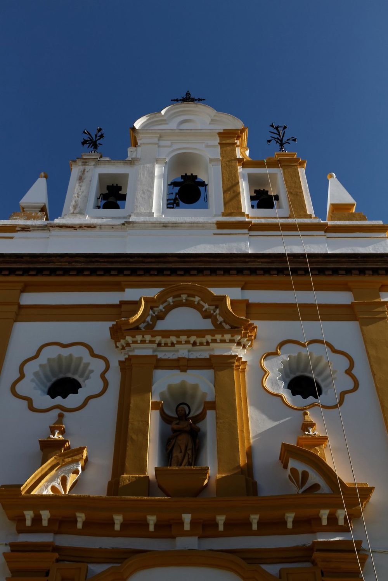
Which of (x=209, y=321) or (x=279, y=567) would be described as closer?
(x=279, y=567)

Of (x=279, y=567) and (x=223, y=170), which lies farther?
(x=223, y=170)

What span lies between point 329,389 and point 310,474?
1.65m

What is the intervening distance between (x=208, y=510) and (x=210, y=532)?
0.24 m

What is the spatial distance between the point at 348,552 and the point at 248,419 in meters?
2.08

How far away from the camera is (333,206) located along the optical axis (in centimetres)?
1270

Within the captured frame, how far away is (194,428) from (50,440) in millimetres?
1670

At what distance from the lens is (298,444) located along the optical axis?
28.3 feet

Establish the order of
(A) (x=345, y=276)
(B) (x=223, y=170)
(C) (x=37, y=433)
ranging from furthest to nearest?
(B) (x=223, y=170) → (A) (x=345, y=276) → (C) (x=37, y=433)

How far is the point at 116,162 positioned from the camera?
13.4 meters

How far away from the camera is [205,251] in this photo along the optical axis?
11.4 meters

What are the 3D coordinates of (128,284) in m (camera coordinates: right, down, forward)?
(-0.94, -0.08, 10.82)

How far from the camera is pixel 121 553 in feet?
25.1

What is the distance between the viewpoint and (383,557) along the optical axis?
300 inches

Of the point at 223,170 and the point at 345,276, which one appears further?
the point at 223,170

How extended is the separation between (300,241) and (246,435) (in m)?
3.88

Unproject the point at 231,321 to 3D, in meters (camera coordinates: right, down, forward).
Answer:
(0.50, 0.41, 9.85)

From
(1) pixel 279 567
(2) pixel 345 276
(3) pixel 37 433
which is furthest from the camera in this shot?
(2) pixel 345 276

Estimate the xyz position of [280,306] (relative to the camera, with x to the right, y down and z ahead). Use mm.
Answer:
(1214, 220, 10500)

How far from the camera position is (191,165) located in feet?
46.0

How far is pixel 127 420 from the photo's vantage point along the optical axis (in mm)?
8938

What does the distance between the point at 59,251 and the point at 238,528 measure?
5430 mm

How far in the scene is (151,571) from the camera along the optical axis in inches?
296
